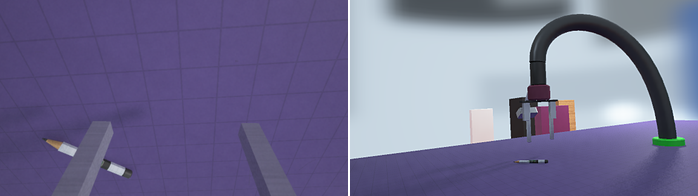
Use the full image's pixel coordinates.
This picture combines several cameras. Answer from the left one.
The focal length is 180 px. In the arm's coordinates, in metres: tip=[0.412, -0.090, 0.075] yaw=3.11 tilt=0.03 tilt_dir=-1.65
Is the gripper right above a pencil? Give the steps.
Pencil: at (105, 163)
Spot straight below the gripper: (176, 87)
Offset right in the image: about -0.067 m
Offset up in the image: about -0.086 m
Image right, in the arm's axes = (cos(yaw), sin(yaw)) = (cos(3.11), sin(3.11)) = (-1.000, 0.032)
Image up, in the arm's axes = (-sin(yaw), cos(yaw)) = (-0.032, -1.000)
Move = offset right * image right + offset up * image up = -0.067 * (-1.000, 0.032) + (-0.086) * (-0.032, -1.000) = (0.070, 0.084) m
Goal = tip + move = (0.412, -0.090) + (0.070, 0.084) = (0.482, -0.006) m
Distance to move = sqrt(0.070^2 + 0.084^2) = 0.109 m
Lined up (within 0.02 m)? 0.109 >= 0.02, so no
